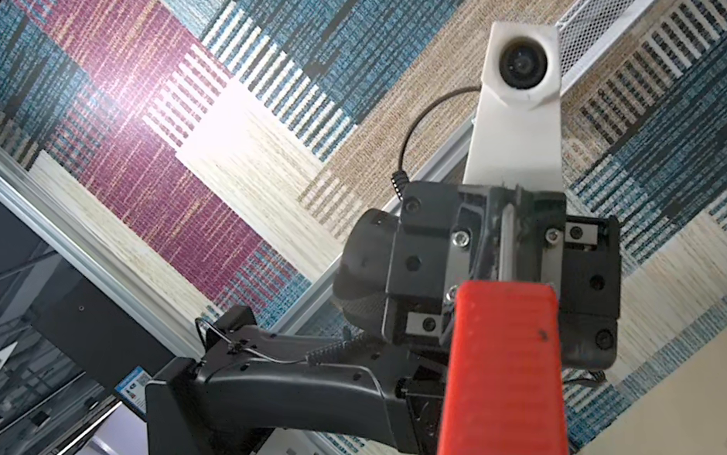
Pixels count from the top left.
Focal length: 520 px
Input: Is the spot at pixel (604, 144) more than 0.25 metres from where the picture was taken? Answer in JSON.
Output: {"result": true}
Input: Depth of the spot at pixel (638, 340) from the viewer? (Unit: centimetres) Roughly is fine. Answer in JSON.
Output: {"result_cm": 67}
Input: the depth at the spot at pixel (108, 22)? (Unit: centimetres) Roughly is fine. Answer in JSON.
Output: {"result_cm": 78}
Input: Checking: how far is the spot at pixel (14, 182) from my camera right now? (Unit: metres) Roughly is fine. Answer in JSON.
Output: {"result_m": 0.87}
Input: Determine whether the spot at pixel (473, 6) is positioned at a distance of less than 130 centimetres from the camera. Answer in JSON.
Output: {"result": true}
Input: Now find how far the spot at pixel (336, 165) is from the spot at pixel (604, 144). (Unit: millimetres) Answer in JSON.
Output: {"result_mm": 359}
